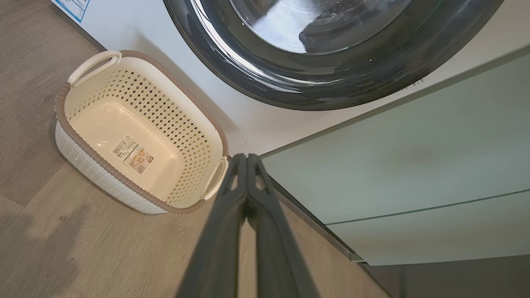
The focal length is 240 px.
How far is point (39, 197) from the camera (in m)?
0.382
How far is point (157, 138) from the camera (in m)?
0.574
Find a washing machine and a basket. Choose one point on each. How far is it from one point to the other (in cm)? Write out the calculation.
Washing machine: pixel (300, 41), depth ≈ 41.2 cm
Basket: pixel (140, 139), depth ≈ 54.4 cm
Gap in the image plane ≈ 38.5 cm
Depth gap = 54.4 − 41.2 = 13.2 cm
Distance = √(gap in the image plane² + depth gap²) = √(38.5² + 13.2²) = 40.7 cm
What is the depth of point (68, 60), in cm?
50.5
